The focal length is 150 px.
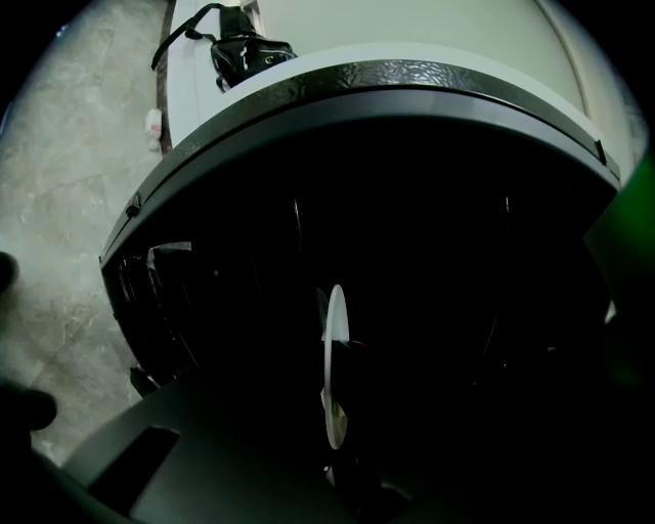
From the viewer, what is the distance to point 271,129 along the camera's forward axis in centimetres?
4.6

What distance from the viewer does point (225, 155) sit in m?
0.052

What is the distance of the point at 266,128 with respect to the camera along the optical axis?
46 millimetres

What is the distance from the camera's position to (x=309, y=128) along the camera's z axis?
0.150 feet

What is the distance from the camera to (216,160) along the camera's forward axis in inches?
2.10

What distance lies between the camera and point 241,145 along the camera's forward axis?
0.163 feet
